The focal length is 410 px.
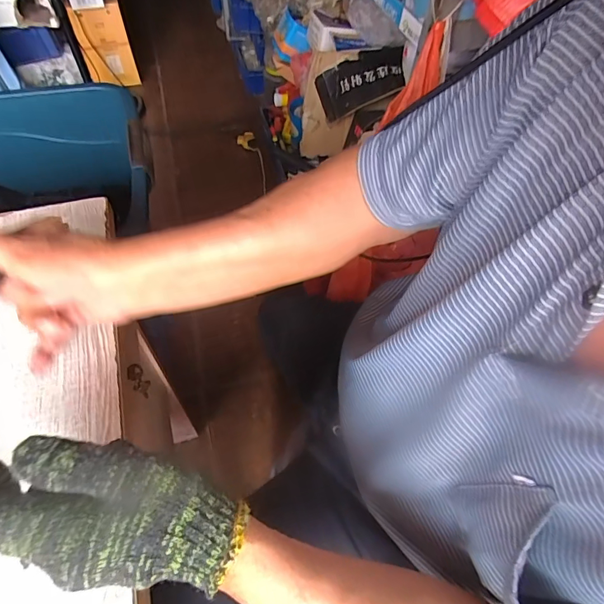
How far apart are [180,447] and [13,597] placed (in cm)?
81.2

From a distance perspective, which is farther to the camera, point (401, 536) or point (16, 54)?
point (16, 54)

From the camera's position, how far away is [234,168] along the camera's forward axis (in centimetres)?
194.1

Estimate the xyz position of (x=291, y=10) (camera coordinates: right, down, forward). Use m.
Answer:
(-0.030, -0.839, 1.190)

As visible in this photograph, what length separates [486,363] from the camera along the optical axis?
0.25 metres

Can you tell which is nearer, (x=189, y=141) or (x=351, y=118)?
(x=351, y=118)

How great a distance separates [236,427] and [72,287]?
0.86 meters

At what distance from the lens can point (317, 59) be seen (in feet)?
2.81

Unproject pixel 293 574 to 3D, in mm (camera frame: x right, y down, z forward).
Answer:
(-5, 167, 251)

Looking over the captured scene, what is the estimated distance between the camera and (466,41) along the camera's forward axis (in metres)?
0.58

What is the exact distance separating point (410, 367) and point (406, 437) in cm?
5.8

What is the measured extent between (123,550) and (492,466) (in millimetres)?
226

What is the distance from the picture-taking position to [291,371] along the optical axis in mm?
1140

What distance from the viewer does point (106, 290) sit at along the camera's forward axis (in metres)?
0.30

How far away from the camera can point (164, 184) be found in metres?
1.78

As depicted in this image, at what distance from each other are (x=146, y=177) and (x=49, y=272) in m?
0.35

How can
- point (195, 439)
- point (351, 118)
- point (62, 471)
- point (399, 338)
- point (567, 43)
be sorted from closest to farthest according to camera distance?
point (567, 43)
point (62, 471)
point (399, 338)
point (351, 118)
point (195, 439)

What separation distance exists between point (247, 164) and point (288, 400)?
1.27 meters

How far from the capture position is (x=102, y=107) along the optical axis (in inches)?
29.17

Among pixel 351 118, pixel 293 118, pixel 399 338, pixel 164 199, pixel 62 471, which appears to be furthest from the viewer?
pixel 164 199

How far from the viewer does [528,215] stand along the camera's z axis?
24.0 centimetres

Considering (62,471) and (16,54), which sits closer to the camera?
(62,471)

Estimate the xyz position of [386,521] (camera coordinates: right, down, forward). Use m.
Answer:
(0.077, 0.202, 0.377)
